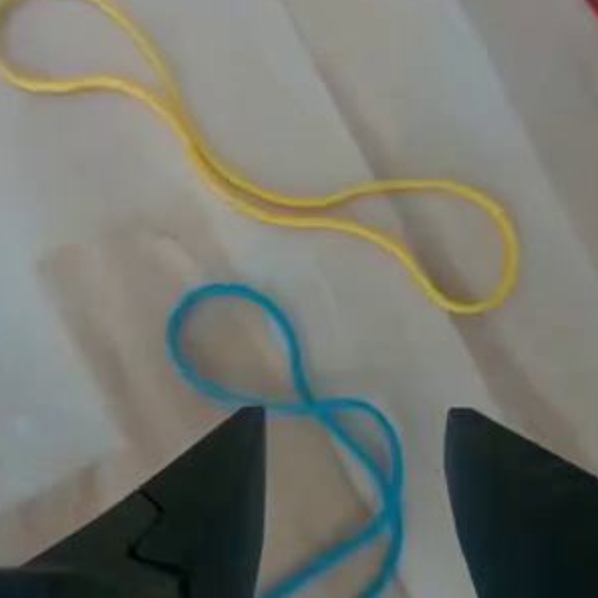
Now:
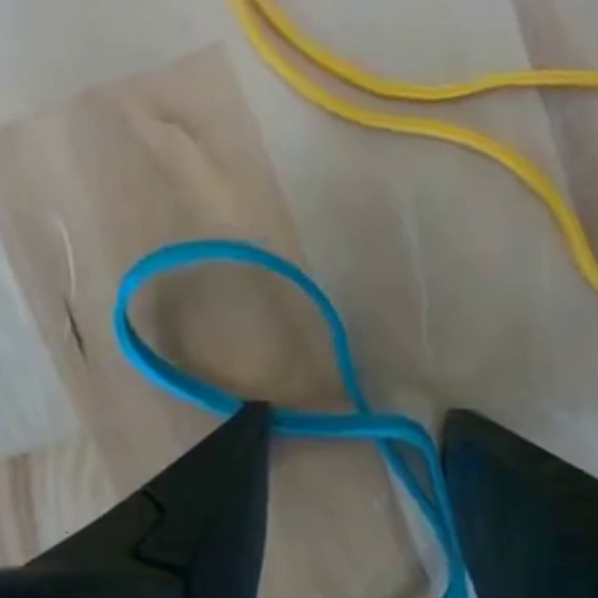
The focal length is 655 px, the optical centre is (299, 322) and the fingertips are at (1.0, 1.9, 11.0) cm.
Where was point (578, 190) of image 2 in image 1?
[416, 247]
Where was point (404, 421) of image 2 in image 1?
[339, 401]
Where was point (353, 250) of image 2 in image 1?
[289, 300]
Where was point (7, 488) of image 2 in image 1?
[79, 492]
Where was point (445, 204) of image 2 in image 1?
[340, 265]
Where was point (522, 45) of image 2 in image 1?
[367, 167]
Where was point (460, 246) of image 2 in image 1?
[353, 289]
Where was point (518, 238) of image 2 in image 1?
[387, 281]
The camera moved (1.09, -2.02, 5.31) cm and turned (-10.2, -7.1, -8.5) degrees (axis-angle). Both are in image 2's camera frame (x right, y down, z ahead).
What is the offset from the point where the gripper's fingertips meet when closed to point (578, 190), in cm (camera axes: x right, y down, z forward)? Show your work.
Match in image 1: (416, 247)
Lens distortion: small
Corrected for the turn = (416, 247) rotated by (10.2, 7.1, 8.5) degrees = (527, 147)
Parallax in x = 527 - 578 = -51 px
Pixels from centre = 527 - 299 = 228 px
Depth = (focal length * move right - pixels from centre * move ahead) / parallax = (655 * 1.09 - 228 * 5.31) / (-51) = (713.95 - 1210.68) / (-51) = -496.73 / (-51) = 9.7 cm
Right of the camera = (x - centre x) * depth / focal length = (578 - 299) * 9.7 / 655 = 4.1 cm
Down from the camera = (y - centre y) * depth / focal length = (190 - 322) * 9.7 / 655 = -2.0 cm
From the fingertips = (right, down, depth) - fingertips = (4.1, -2.0, 9.7) - (1.0, 1.9, 11.0) = (3.1, -3.9, -1.3) cm
Between the fingers? no
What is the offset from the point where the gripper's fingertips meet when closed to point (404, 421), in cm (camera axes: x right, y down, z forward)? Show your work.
Match in image 1: (339, 401)
Lens distortion: small
Corrected for the turn = (339, 401) rotated by (10.2, 7.1, 8.5) degrees = (417, 296)
Parallax in y = 296 - 421 = -125 px
Pixels from centre = 296 - 322 = -26 px
Depth = (focal length * move down - pixels from centre * move ahead) / parallax = (655 * (-2.02) - (-26) * 5.31) / (-125) = (-1323.1 - (-138.06)) / (-125) = -1185.04 / (-125) = 9.5 cm
Right of the camera = (x - centre x) * depth / focal length = (404 - 299) * 9.5 / 655 = 1.5 cm
Down from the camera = (y - centre y) * depth / focal length = (421 - 322) * 9.5 / 655 = 1.4 cm
From the fingertips = (right, down, depth) - fingertips = (1.5, 1.4, 9.5) - (1.0, 1.9, 11.0) = (0.5, -0.5, -1.5) cm
Between the fingers? yes
